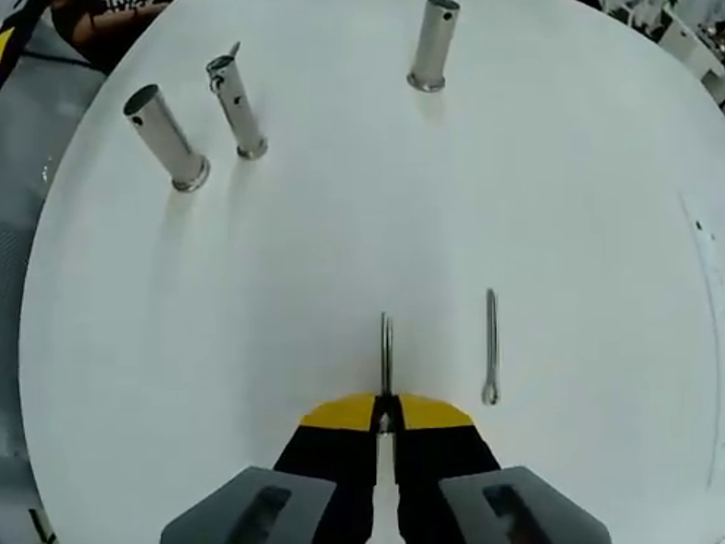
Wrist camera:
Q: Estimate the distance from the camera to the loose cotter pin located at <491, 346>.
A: 13.1 cm
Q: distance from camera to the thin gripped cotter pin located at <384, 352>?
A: 13.0 cm
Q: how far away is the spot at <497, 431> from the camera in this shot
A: 11.9 cm
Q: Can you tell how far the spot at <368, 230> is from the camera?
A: 14.7 cm
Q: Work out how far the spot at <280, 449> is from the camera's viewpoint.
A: 11.7 cm
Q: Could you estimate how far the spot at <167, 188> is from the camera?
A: 15.5 cm
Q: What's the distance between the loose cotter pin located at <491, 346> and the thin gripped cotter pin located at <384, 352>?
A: 4.9 cm
